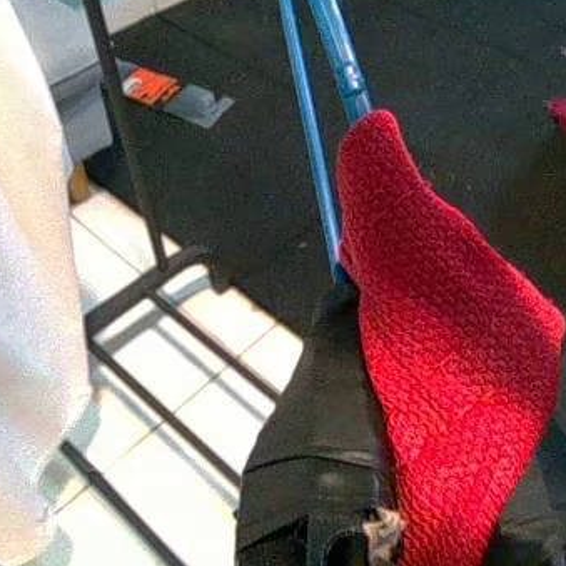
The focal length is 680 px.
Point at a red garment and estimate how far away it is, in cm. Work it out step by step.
Position in the image: (459, 336)
Edge pixels: (373, 383), (558, 357)
Apparent size = √((558 − 373)² + (383 − 357)²) = 187 px
Real size ≈ 1.9 cm
Depth = focal length × real size ÷ apparent size = 680 × 1.9 ÷ 187 = 6.9 cm
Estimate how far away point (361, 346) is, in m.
0.070
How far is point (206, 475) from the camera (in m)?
0.866
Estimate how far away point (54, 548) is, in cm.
80.8
